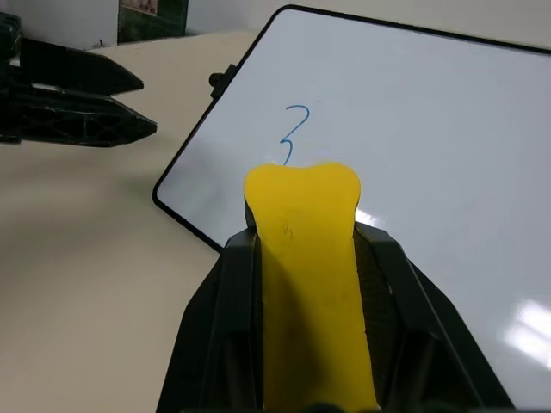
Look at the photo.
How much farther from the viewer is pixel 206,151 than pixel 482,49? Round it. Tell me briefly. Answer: Looks like 0.05m.
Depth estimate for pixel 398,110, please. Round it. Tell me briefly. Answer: The depth is 0.21m.
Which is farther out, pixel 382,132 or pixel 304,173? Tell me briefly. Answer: Pixel 382,132, I'd say.
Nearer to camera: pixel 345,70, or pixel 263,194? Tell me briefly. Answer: Going with pixel 263,194.
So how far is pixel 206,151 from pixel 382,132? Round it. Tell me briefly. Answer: I get 0.13m.
